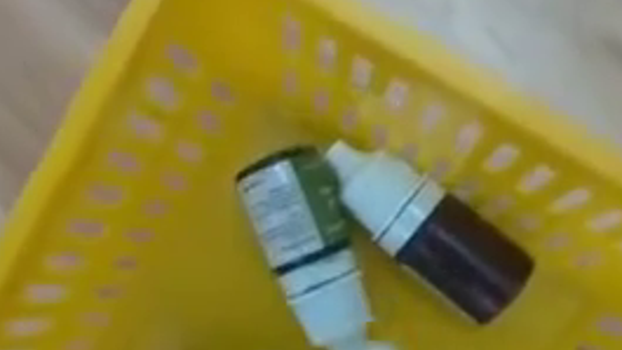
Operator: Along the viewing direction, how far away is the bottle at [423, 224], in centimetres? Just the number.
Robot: 15.7
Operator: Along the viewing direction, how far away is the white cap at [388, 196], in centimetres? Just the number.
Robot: 15.7
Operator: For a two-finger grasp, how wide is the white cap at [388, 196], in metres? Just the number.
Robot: 0.014
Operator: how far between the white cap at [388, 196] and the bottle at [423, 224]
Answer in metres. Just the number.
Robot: 0.009
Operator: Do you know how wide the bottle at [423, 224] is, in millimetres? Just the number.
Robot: 17
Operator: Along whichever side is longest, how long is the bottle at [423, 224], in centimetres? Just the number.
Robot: 4.8
